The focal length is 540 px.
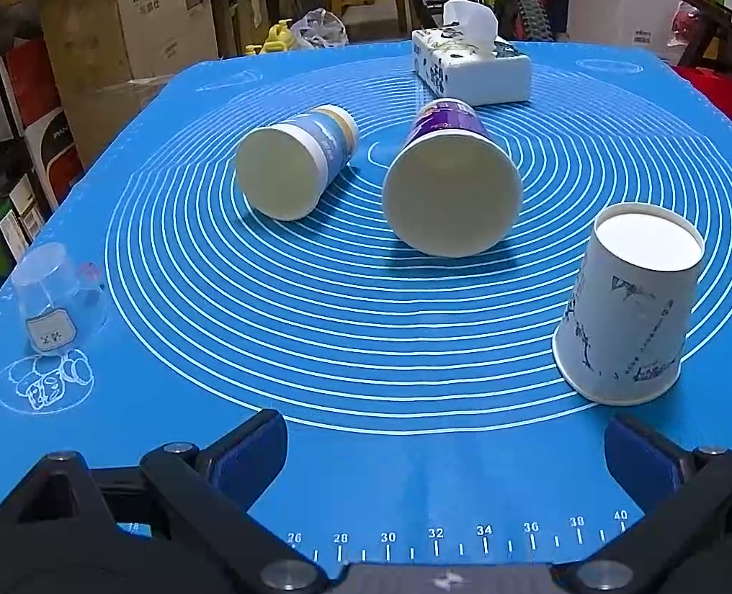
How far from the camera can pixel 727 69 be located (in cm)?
108.1

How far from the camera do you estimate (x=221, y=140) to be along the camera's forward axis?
502 millimetres

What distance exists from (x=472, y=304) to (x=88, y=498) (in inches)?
9.87

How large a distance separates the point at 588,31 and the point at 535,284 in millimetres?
1741

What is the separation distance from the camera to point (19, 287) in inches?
11.16

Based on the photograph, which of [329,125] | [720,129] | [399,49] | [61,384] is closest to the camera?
[61,384]

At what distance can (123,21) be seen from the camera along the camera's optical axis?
0.916m

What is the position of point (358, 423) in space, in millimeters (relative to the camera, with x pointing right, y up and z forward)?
(-4, -59, 251)

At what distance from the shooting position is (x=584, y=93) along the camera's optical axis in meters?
0.521

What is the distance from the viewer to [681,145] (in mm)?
424

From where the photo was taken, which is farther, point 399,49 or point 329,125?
point 399,49

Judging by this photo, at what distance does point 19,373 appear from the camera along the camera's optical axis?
29.5 centimetres

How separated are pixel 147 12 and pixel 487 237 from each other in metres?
1.034

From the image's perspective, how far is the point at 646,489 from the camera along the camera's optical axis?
10.9 cm

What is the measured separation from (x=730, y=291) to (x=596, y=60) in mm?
458

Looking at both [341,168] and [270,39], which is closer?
[341,168]

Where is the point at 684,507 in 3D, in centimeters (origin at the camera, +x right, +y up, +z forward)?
(4.8, -3.4, 6.9)

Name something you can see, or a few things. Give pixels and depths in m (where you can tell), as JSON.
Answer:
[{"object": "blue-and-white cup", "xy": [294, 162], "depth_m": 0.349}, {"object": "tissue box", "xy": [474, 65], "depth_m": 0.474}, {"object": "purple cup", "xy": [452, 183], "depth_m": 0.304}, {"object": "blue mat", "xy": [420, 453], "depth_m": 0.235}, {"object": "small clear plastic cup", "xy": [52, 306]}]
